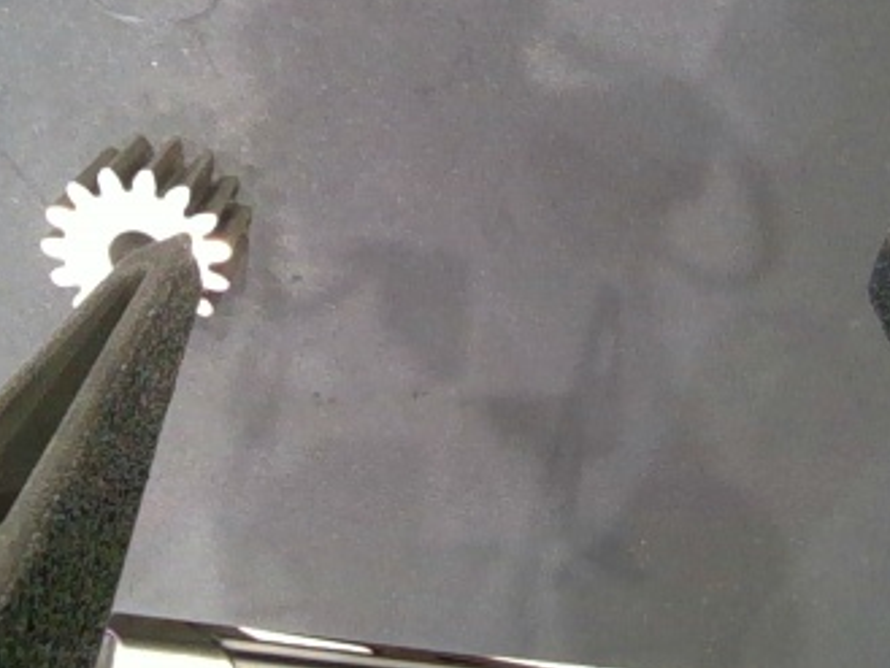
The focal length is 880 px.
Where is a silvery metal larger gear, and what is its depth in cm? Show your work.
Location: (139, 201)
Edges: (46, 216), (243, 233)
Apparent span = √((243 − 46)² + (233 − 216)²) = 198 px
True span ≈ 5.2 cm
Distance from the camera = focal length × true span ÷ apparent span = 880 × 5.2 ÷ 198 = 23.1 cm
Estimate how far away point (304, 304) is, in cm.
28.1
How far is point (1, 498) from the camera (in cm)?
8.2
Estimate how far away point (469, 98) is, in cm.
25.1
